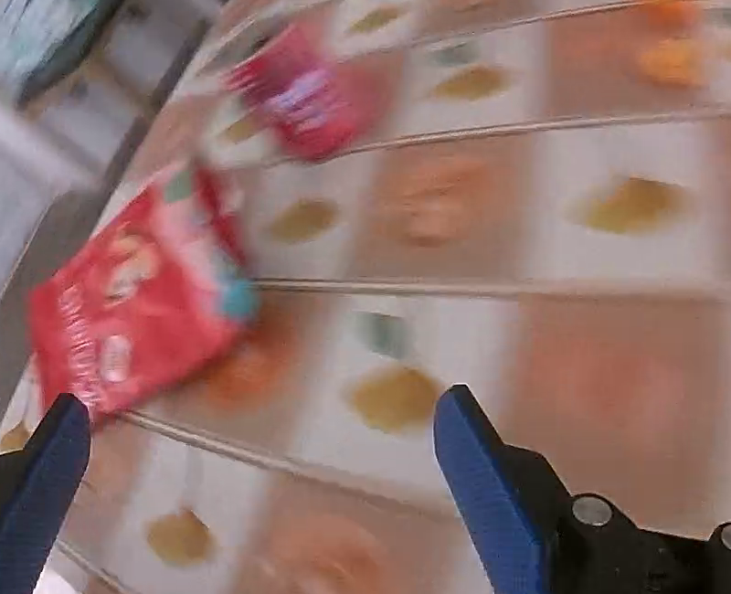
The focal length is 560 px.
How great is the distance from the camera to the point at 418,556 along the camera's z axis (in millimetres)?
233

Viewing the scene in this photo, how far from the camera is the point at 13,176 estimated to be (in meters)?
1.566

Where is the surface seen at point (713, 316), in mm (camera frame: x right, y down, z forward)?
(158, 11, 218)

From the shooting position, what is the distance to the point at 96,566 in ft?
1.001

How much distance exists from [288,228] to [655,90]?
25.3cm

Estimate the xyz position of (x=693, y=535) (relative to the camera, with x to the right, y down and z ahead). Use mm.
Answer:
(135, 94, 182)

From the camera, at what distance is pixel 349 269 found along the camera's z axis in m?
0.332

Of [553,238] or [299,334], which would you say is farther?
[299,334]

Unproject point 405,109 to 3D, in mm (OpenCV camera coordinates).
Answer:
(30, -128, 375)

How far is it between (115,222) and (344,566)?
10.90 inches

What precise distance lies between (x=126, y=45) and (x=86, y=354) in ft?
4.370

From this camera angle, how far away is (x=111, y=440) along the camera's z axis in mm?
355

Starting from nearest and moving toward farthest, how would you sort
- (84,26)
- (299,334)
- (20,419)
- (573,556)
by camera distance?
1. (573,556)
2. (299,334)
3. (20,419)
4. (84,26)

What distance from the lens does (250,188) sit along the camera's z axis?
413 millimetres

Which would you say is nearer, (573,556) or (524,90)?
(573,556)

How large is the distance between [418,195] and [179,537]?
24.6 centimetres

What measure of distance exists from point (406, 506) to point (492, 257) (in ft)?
0.433

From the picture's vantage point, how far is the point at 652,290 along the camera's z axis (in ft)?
0.785

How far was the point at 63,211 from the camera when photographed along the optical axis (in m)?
1.647

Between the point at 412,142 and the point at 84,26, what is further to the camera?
the point at 84,26

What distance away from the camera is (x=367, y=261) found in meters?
0.328

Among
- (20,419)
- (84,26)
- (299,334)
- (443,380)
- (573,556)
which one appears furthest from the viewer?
(84,26)

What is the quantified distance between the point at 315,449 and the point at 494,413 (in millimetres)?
94
